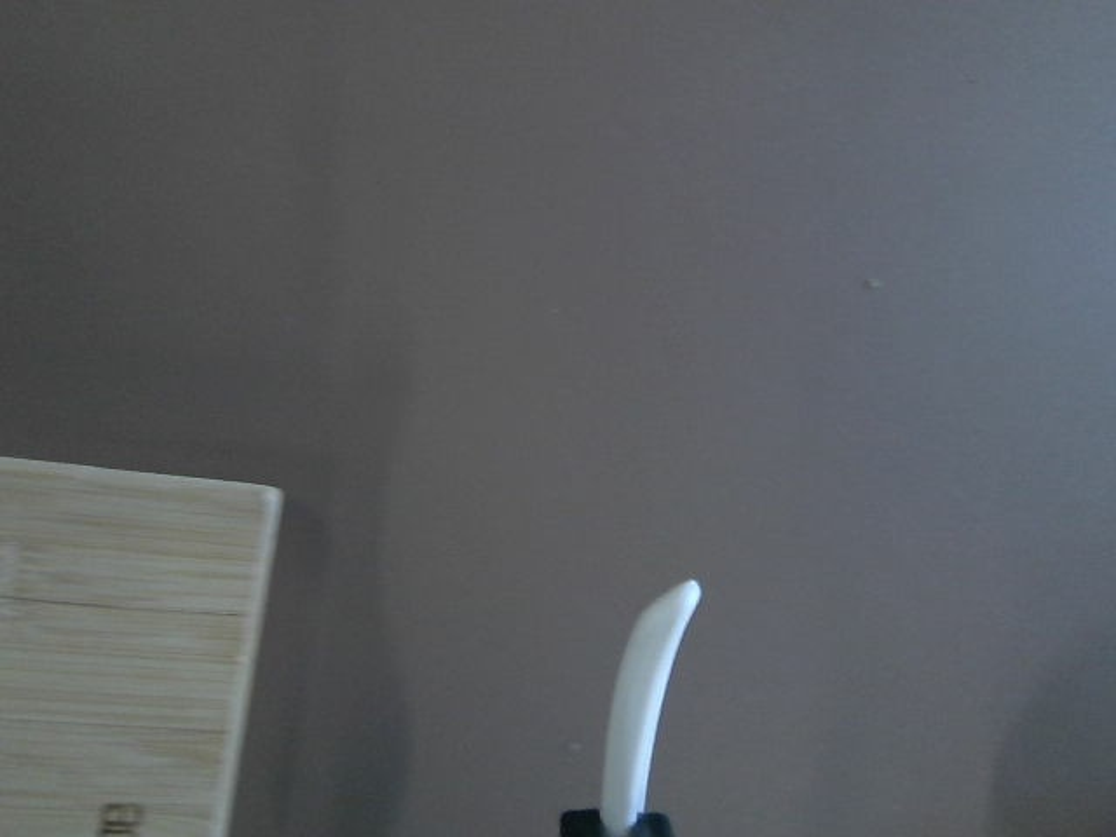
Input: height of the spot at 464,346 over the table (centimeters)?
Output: About 0.0 cm.
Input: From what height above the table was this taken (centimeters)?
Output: About 25.4 cm.
